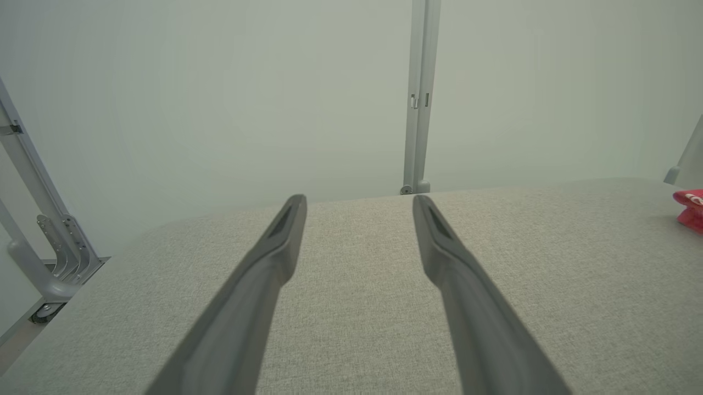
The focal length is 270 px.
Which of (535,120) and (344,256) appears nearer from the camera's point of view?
(344,256)

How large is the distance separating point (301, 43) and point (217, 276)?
1.752 feet

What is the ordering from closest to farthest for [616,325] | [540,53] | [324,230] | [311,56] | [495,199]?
[616,325] < [324,230] < [495,199] < [311,56] < [540,53]

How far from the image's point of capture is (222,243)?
15.20 inches

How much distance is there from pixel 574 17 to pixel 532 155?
0.38 m

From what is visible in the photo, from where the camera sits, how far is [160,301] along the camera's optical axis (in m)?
0.29

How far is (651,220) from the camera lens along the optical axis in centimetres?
39.1

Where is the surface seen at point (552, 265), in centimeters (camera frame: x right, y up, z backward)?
(23.9, -9.3, -31.3)

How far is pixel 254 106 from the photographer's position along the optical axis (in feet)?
2.18

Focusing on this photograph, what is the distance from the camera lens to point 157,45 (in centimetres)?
58.2

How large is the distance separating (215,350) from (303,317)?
0.23 meters

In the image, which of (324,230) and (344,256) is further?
(324,230)

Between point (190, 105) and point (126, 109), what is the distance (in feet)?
0.51

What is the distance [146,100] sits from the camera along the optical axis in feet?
2.06

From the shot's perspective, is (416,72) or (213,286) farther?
(416,72)

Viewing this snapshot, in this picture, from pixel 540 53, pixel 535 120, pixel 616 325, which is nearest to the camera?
pixel 616 325

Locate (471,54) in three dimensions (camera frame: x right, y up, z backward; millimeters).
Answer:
(304, 340, -674)

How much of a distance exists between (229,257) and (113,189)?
61.6cm

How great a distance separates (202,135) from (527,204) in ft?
2.41

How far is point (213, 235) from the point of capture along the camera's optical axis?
0.41m

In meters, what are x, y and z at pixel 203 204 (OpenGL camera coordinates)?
(-0.426, -0.049, -0.765)

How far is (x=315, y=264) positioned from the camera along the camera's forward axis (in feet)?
1.09

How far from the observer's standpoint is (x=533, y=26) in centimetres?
65.9
